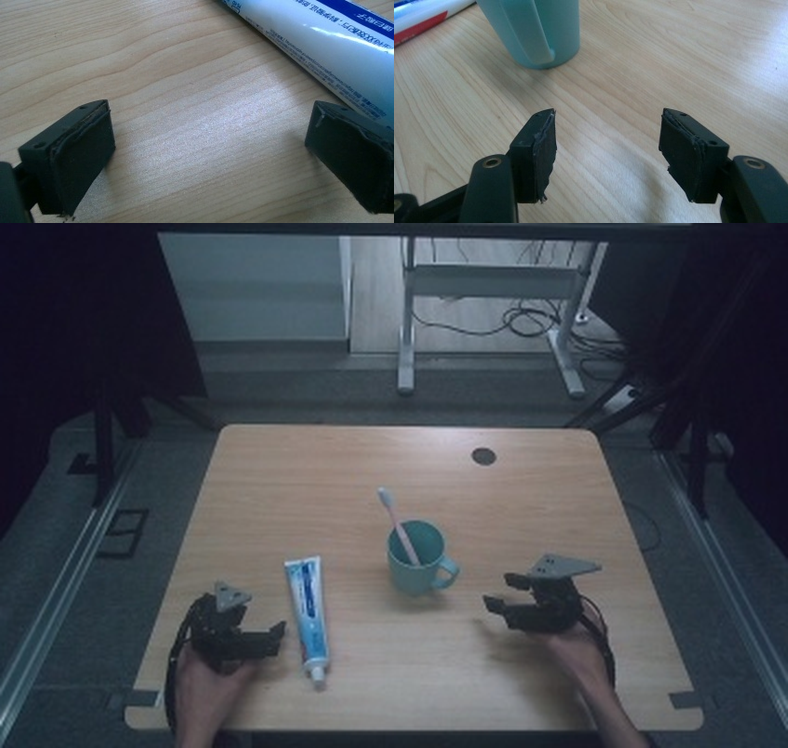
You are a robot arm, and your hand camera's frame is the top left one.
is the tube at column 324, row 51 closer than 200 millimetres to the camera Yes.
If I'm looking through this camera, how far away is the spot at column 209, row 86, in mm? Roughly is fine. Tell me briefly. Close to 112 millimetres.
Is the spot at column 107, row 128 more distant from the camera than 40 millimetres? Yes.
